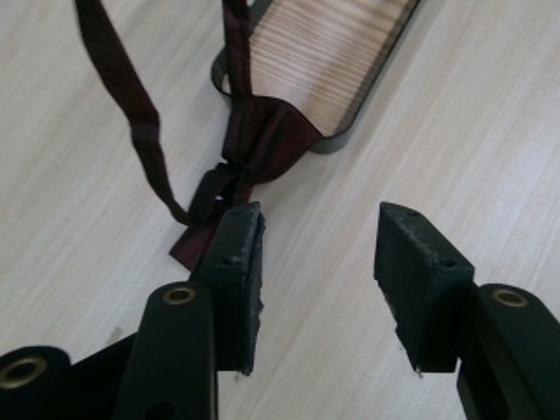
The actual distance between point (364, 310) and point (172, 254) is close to 5 inches.
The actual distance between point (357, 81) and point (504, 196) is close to 5 inches.
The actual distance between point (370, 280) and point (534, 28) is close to 8 inches.
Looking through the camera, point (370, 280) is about 9 inches away.
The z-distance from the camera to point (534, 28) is 10 inches.
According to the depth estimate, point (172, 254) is 9 inches from the camera.
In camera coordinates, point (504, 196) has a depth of 9 inches.
